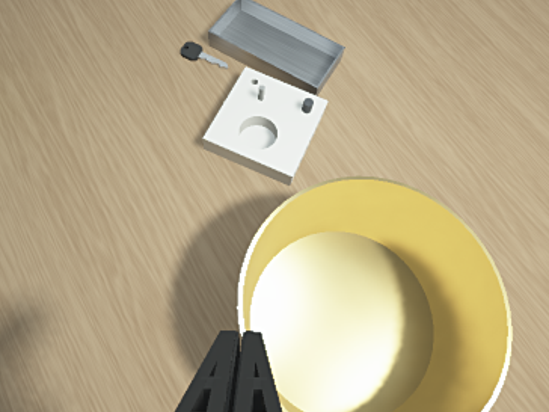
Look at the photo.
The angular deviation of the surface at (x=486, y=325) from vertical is 5 degrees.
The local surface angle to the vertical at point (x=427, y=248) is 6 degrees.
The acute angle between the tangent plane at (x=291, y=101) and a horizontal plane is 0 degrees.
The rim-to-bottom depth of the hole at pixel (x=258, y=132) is 1.4 cm.
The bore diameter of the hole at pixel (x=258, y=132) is 3.4 cm.
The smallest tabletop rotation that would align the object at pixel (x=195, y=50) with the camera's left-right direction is 26 degrees.
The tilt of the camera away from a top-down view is 24 degrees.
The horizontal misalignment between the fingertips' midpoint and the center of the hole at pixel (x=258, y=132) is 19.0 cm.
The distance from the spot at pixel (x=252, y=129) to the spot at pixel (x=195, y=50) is 10.3 cm.
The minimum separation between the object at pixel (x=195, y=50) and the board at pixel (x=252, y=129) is 2.0 cm.
